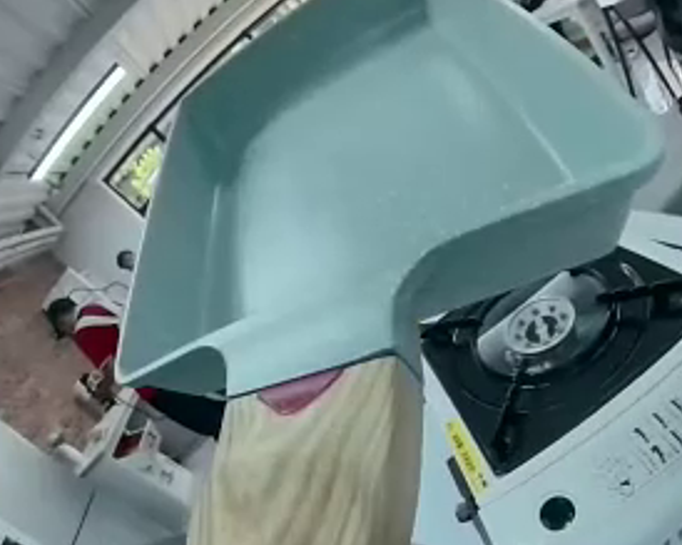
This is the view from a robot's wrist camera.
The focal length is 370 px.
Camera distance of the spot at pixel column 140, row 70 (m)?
Approximately 3.77 m.

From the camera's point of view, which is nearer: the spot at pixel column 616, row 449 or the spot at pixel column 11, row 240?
The spot at pixel column 616, row 449.

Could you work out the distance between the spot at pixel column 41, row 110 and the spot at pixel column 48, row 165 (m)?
Approximately 0.54 m.

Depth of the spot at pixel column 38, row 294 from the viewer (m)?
Approximately 3.39 m.

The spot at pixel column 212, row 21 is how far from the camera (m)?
Approximately 4.12 m.

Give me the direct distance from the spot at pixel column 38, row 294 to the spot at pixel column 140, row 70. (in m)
Approximately 2.76 m.

